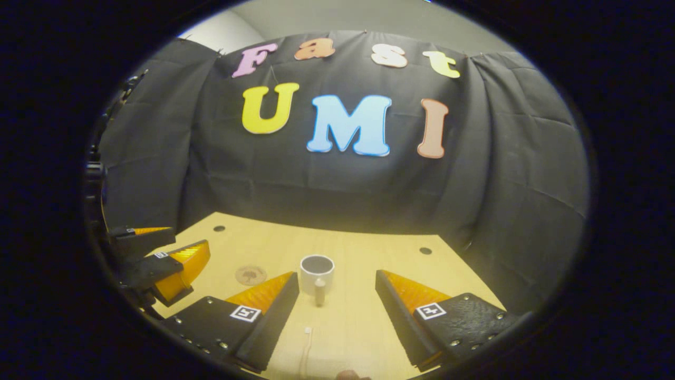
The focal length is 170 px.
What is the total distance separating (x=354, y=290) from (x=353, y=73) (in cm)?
95.7

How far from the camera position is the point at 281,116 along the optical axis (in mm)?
671

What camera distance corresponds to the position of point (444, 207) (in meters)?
0.694

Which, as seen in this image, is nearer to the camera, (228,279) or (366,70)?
(228,279)

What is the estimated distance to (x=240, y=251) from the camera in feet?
1.513

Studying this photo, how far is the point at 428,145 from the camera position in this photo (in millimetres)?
636

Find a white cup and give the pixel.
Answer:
[317,273]

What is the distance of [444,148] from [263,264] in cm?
87.2

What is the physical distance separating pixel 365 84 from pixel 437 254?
0.875 m

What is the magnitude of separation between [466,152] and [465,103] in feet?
1.032

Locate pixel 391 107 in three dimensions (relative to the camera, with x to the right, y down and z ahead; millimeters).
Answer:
(227, -426, 622)

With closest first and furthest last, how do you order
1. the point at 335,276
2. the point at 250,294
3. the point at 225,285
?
the point at 250,294 → the point at 225,285 → the point at 335,276

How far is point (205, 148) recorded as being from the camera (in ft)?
2.339

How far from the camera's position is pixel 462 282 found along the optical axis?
1.178 ft

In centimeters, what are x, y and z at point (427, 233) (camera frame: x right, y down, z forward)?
(43.6, 21.5, 73.2)

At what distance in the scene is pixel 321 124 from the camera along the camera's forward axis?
0.665 m

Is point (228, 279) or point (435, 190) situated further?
point (435, 190)

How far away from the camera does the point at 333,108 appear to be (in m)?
0.645
